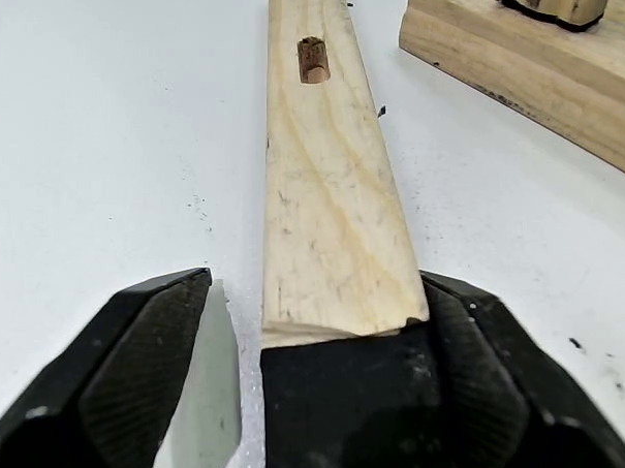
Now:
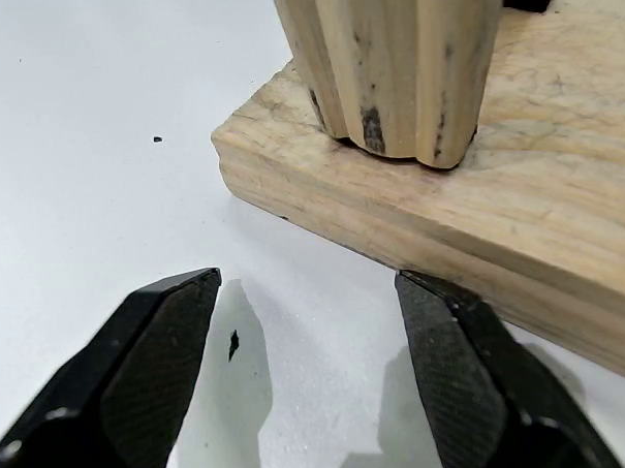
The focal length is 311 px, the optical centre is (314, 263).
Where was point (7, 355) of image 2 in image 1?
[209, 86]
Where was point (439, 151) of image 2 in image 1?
[576, 5]
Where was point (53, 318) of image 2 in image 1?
[243, 77]
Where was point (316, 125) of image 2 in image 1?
out of view
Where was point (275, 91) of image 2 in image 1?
out of view
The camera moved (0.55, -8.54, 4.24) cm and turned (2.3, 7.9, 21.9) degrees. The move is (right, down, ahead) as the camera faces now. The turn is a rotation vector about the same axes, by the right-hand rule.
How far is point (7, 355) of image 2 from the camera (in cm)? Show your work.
Same point in image 1: (209, 86)
Lens distortion: small
With the camera's turn undone = (209, 86) rotated by (-2.3, -7.9, -21.9) degrees = (101, 152)
Disparity in y = 152 - 355 = -203 px
Pixels from centre = 152 - 263 = -111 px
Depth = (focal length × move down - pixels from centre × move ahead) / disparity = (311 × (-8.54) - (-111) × 4.24) / (-203) = (-2655.94 - (-470.64)) / (-203) = -2185.3 / (-203) = 10.8 cm
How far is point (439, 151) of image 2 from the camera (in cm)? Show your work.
Same point in image 1: (576, 5)
Lens distortion: too large to triangulate
Depth ≈ 8.0 cm
